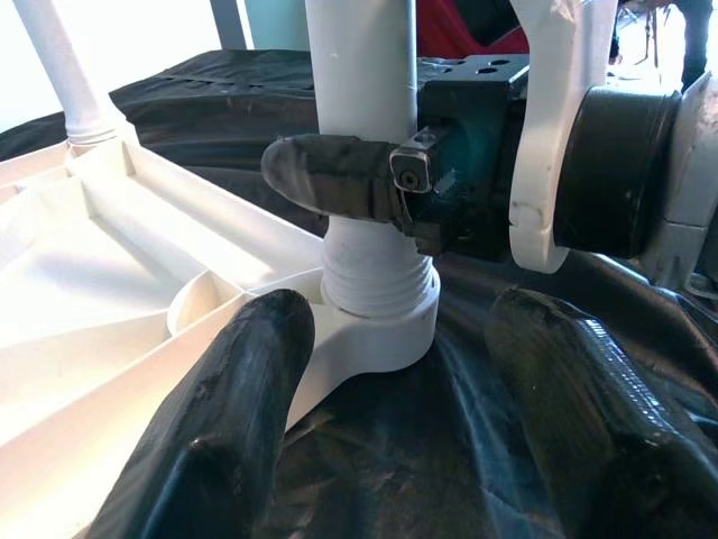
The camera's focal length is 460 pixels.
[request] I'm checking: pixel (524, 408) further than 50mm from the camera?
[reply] yep
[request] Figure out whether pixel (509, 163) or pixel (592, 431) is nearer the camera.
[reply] pixel (592, 431)
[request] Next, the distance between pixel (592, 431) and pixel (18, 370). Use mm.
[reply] 208
